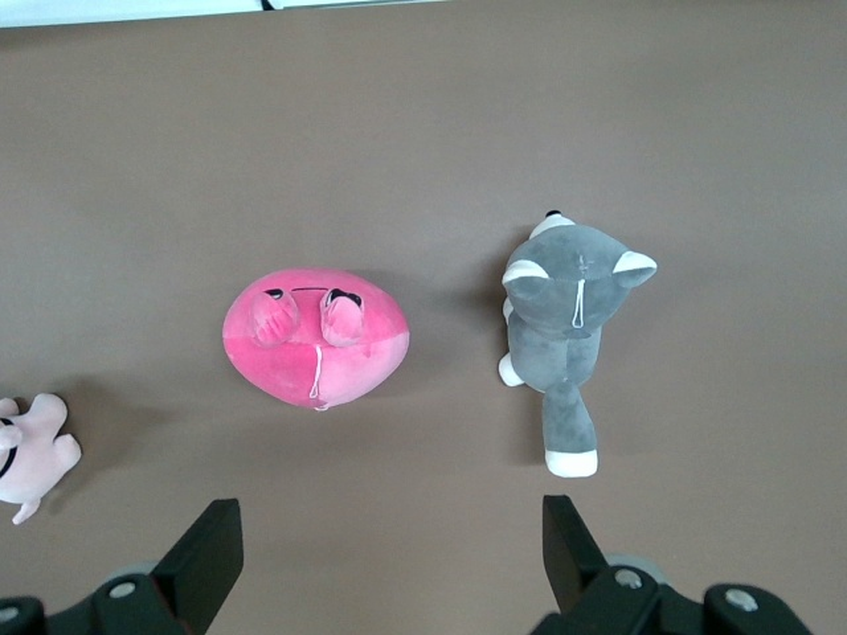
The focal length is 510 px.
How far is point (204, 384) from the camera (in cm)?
61.9
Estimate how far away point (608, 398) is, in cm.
62.7
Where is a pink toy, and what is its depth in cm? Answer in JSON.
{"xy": [312, 336], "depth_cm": 45.8}
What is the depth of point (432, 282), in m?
0.615
